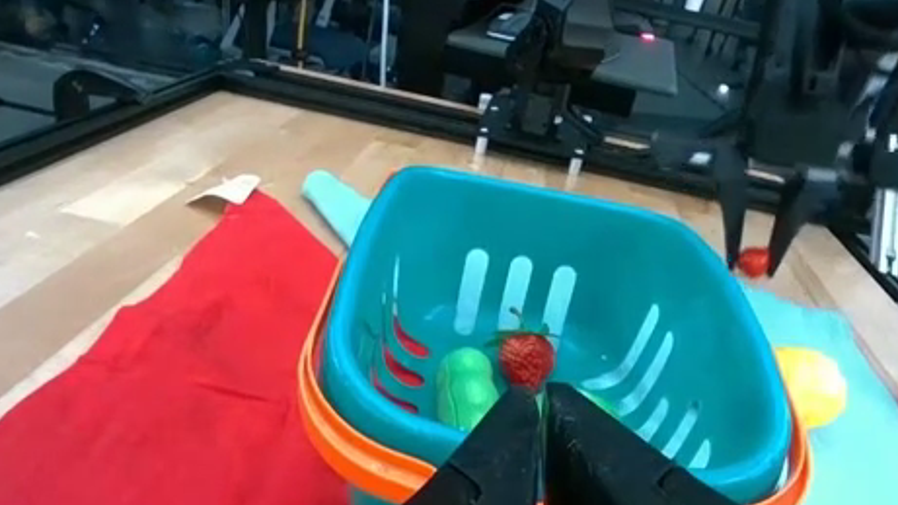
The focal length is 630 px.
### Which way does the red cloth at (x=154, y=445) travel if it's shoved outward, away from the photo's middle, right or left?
left

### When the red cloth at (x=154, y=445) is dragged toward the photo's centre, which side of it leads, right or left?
right

